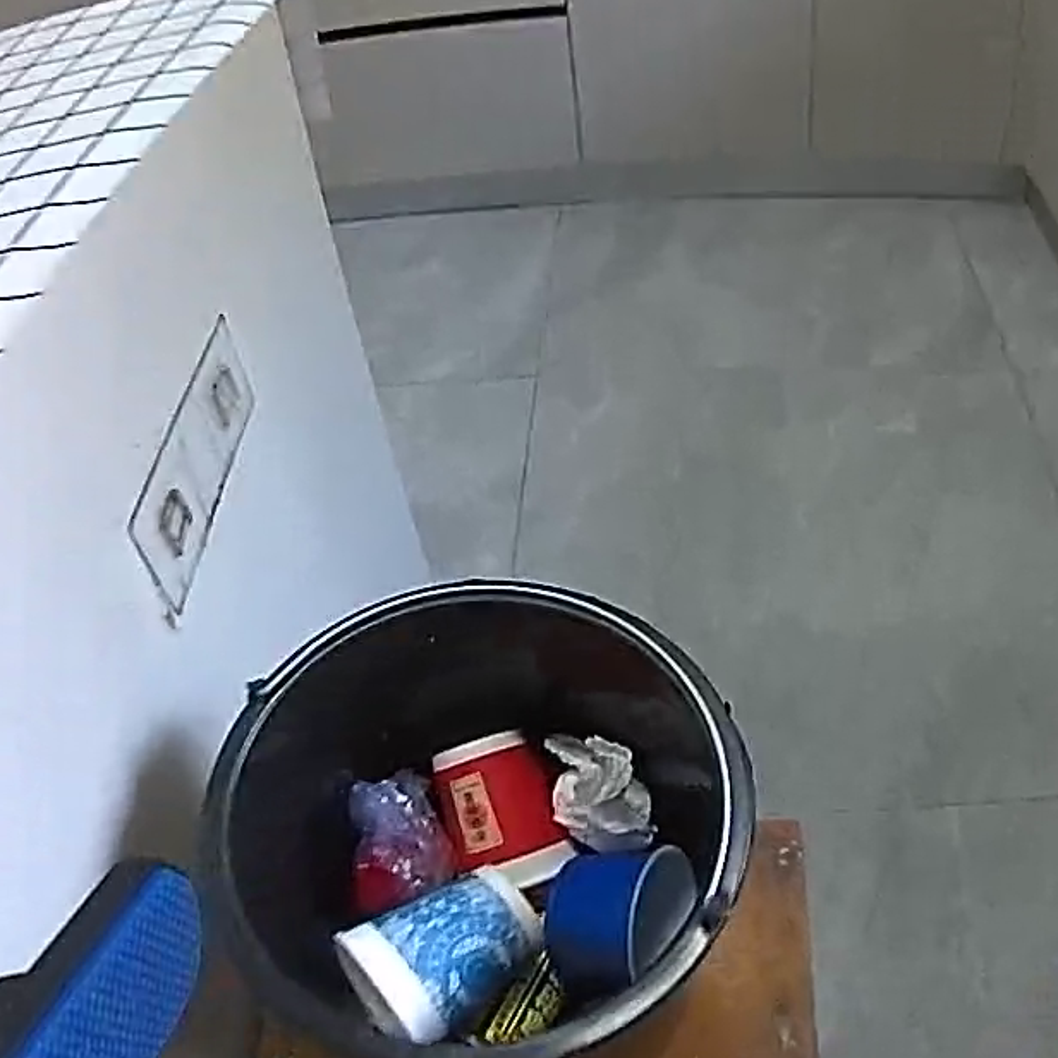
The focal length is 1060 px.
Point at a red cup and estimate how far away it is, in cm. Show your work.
Position in the image: (490, 785)
Edges: (479, 739), (529, 889)
Size in the image = sqrt((529 - 479)^2 + (889 - 739)^2) = 158 px
Real size: about 8.3 cm
Distance = focal length * real size / size in the image = 1060 * 8.3 / 158 = 55.7 cm
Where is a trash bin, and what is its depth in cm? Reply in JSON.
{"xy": [433, 668], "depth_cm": 54.2}
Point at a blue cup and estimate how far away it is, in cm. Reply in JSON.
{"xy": [614, 918], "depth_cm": 48.5}
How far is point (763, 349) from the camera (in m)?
1.687
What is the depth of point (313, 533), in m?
0.795
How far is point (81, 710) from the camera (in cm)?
44.9
